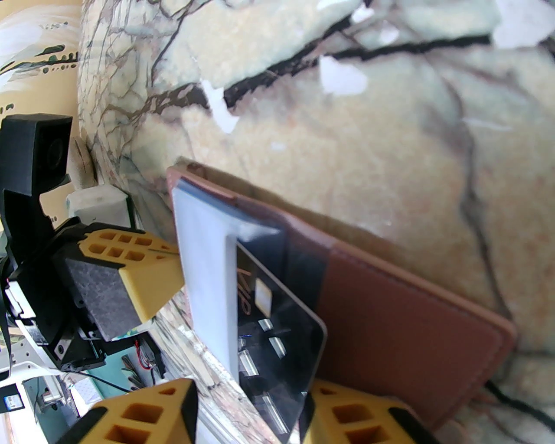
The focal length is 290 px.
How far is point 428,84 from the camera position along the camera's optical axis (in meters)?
0.049

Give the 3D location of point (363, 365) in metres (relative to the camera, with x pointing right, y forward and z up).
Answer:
(0.034, 0.075, -0.042)

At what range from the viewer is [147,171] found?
0.190m

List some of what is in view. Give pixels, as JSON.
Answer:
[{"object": "black credit card", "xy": [278, 329]}]

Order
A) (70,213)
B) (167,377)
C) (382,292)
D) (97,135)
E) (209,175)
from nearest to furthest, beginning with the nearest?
(382,292)
(209,175)
(70,213)
(97,135)
(167,377)

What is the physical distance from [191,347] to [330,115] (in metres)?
0.206

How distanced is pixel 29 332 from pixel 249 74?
16.7cm

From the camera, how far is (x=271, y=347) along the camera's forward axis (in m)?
0.094

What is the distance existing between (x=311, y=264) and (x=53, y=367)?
0.160 meters

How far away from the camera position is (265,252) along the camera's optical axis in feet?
0.306

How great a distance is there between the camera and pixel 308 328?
74 millimetres

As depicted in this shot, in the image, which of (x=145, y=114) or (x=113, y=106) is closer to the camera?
(x=145, y=114)

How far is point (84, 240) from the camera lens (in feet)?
0.493

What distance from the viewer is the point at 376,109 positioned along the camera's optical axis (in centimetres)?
6.1

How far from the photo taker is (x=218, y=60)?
102 mm

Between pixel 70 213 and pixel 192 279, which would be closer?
pixel 192 279

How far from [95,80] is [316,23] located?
329 mm

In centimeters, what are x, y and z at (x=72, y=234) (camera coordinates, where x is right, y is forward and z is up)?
(-11.0, 15.4, -0.7)
